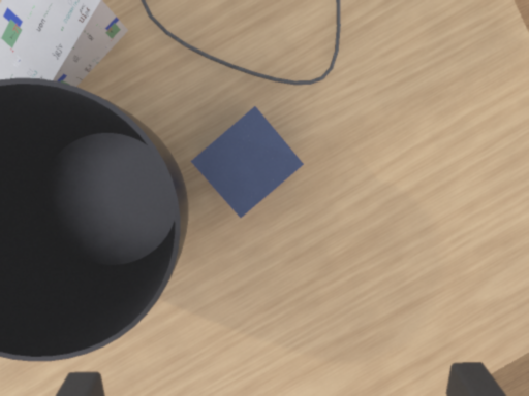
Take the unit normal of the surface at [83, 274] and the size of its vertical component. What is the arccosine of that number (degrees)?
74°.
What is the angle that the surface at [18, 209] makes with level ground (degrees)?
76°.
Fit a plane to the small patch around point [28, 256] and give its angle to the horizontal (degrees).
77°.
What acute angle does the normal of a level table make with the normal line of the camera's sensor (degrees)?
7°.
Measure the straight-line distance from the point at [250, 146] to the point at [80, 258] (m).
0.206 metres.
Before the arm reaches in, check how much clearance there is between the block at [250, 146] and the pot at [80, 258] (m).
0.011 metres.
